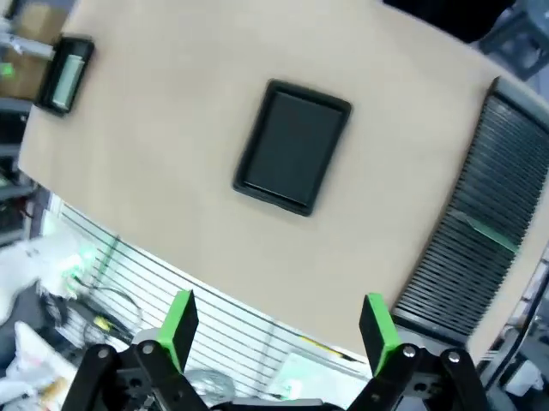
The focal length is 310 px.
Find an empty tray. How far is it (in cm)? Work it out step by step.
Location: (293, 145)
Endpoints: (270, 202), (312, 90)
Size in pixels = sqrt((312 - 270)**2 + (202 - 90)**2) = 120 px
Physical size ~ 19.0 cm
Distance = focal length * physical size / size in pixels = 310 * 19.0 / 120 = 49.1 cm
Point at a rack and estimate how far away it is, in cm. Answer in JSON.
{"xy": [467, 248], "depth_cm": 45.2}
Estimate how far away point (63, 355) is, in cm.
79.8
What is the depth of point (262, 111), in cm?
46.8
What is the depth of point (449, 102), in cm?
44.3
